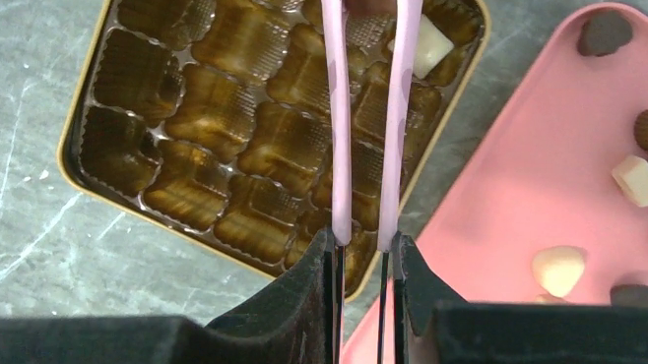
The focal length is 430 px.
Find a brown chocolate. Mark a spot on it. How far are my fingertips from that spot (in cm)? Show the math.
Where the fingertips would meet: at (371, 242), depth ≈ 14.9 cm
Brown chocolate: at (608, 29), depth ≈ 24.0 cm
Ahead = object depth − fingertip depth = 24.0 − 14.9 = 9.1 cm
Right of the fingertips ≈ 13.1 cm
Down from the fingertips ≈ -10.9 cm
Straight-line distance = √(ahead² + right² + down²) = √(9.1² + 13.1² + (-10.9)²) = 19.3 cm
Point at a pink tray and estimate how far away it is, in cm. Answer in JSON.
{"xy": [535, 198], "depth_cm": 27.6}
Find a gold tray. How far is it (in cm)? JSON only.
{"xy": [196, 139], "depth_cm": 25.5}
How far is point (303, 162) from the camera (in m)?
0.27
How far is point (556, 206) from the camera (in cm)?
27.7
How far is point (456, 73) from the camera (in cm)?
22.1
